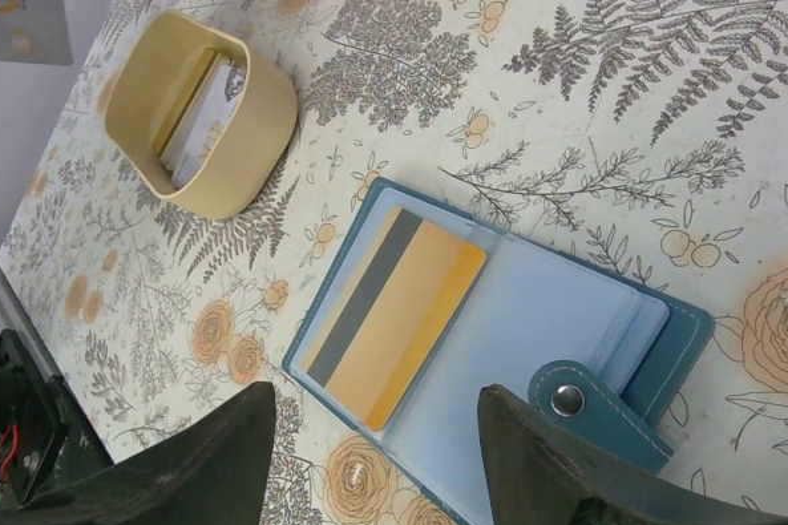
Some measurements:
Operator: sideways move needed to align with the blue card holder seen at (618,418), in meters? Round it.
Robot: right: 0.07 meters
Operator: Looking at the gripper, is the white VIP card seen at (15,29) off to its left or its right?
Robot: left
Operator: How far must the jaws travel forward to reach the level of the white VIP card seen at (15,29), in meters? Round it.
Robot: 0.23 meters
